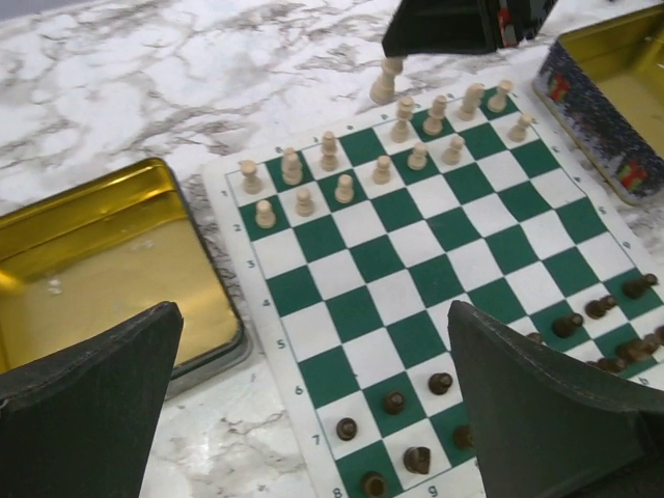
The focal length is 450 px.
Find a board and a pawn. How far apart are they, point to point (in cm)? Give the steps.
Board: at (494, 230), depth ≈ 39.2 cm
Pawn: at (451, 156), depth ≈ 41.5 cm
Difference across the image ≈ 7.7 cm
Depth difference = 41.5 - 39.2 = 2.3 cm
Distance = sqrt(difference across the image^2 + depth difference^2) = sqrt(7.7^2 + 2.3^2) = 8.0 cm
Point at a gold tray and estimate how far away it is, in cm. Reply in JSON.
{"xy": [76, 261], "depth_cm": 37.1}
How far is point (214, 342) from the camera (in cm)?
34.4
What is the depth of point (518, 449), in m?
0.095
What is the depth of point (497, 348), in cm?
10.5
